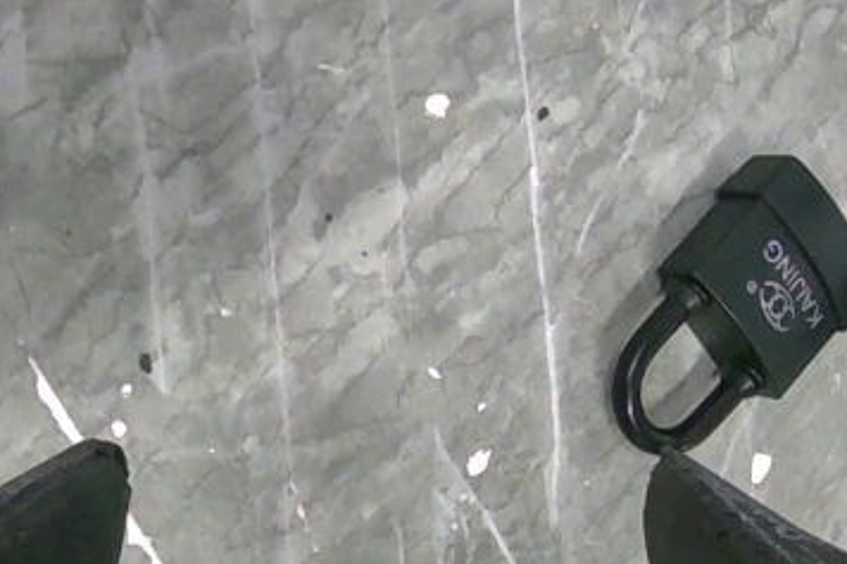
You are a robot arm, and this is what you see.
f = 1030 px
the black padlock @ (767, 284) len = 89 mm.
